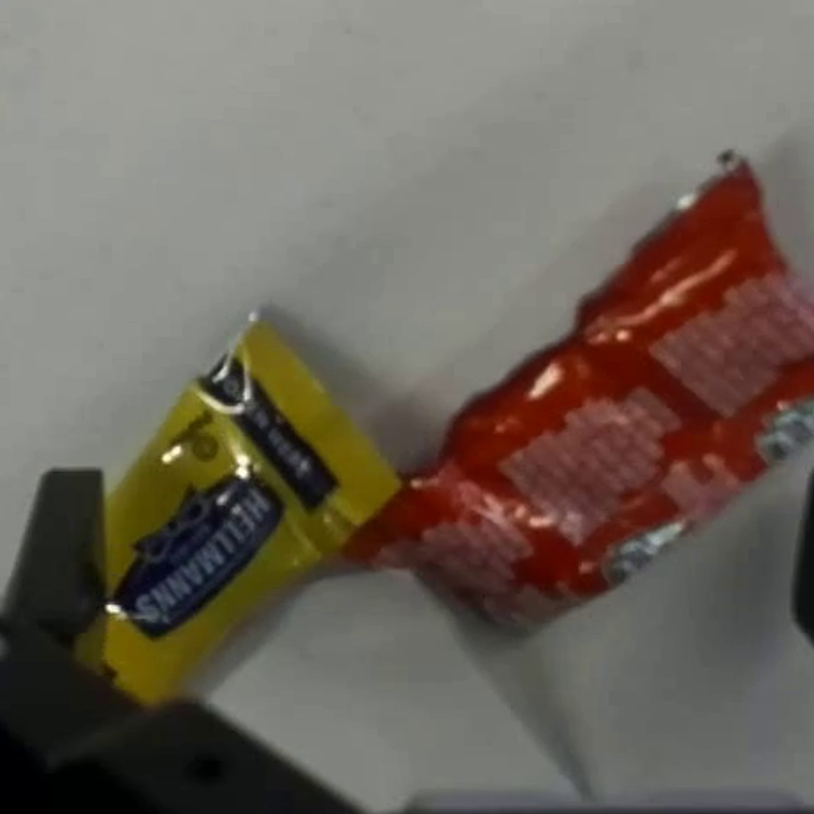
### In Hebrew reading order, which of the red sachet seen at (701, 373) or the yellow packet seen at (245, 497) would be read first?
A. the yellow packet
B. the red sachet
B

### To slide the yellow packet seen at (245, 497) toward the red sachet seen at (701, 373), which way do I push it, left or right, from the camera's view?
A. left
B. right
B

